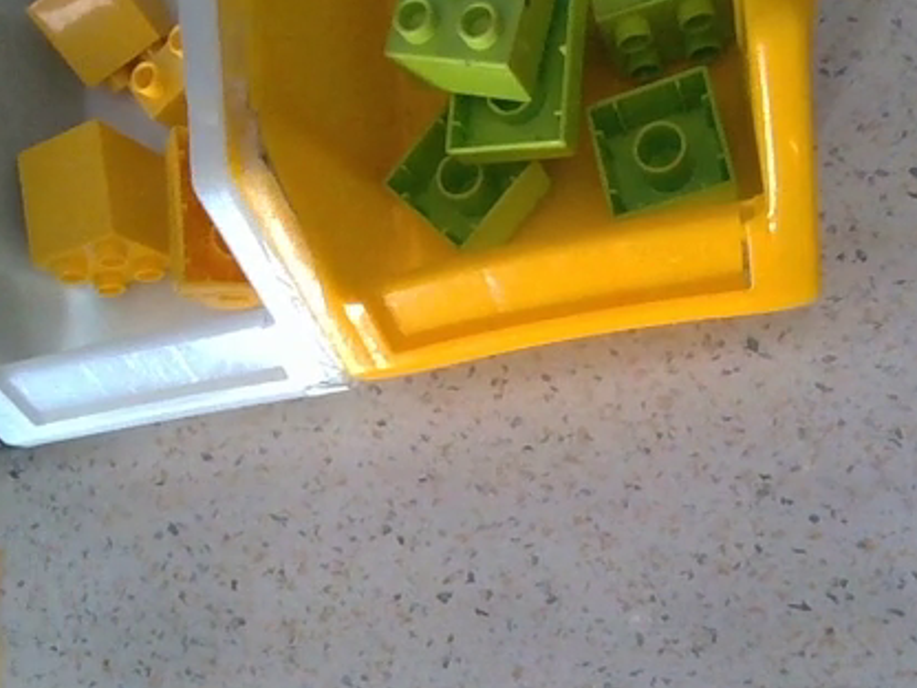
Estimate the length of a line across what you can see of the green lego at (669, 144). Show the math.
True size ≈ 3.2 cm
Endpoints: (598, 163), (724, 131)
Size in pixels = √((724 − 598)² + (163 − 131)²) = 130 px
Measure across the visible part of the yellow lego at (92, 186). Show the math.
True size ≈ 5.3 cm
Endpoints: (88, 122), (101, 293)
Size in pixels = √((101 − 88)² + (293 − 122)²) = 171 px
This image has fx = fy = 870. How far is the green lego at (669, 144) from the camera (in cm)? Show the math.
Depth = focal length × true size ÷ size in pixels = 870 × 3.2 ÷ 130 = 21.4 cm
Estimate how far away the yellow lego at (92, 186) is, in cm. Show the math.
Depth = focal length × true size ÷ size in pixels = 870 × 5.3 ÷ 171 = 27.0 cm
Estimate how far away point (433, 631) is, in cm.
24.9
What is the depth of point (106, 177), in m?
0.26
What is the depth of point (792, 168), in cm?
17.3
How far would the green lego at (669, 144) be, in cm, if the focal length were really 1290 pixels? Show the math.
Depth = focal length × true size ÷ size in pixels = 1290 × 3.2 ÷ 130 = 31.8 cm
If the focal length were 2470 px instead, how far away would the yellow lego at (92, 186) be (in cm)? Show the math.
Depth = focal length × true size ÷ size in pixels = 2470 × 5.3 ÷ 171 = 76.6 cm
